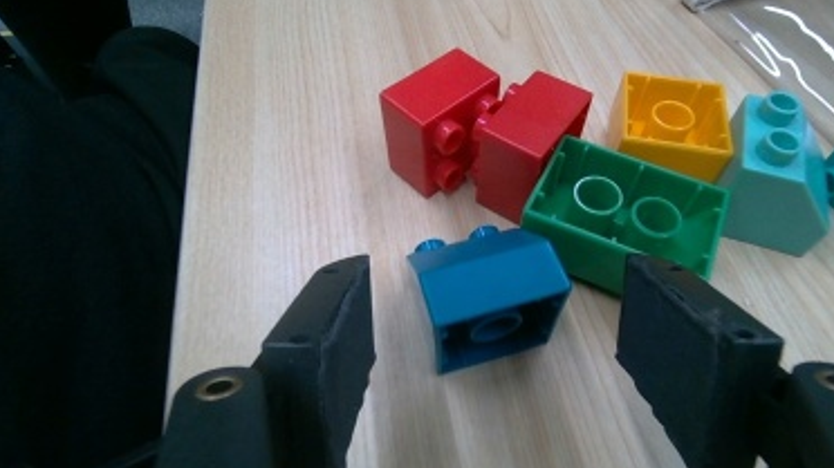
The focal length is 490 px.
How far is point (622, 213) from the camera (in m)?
0.139
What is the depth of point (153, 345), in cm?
17.5
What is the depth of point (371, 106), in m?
0.182
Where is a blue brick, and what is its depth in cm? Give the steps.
Position in the image: (492, 294)
Opposite edges: (429, 312), (565, 273)
Span in the image = sqrt((565 - 429)^2 + (312 - 273)^2) = 141 px
Actual span: about 3.2 cm
Depth = focal length * actual span / span in the image = 490 * 3.2 / 141 = 11.1 cm
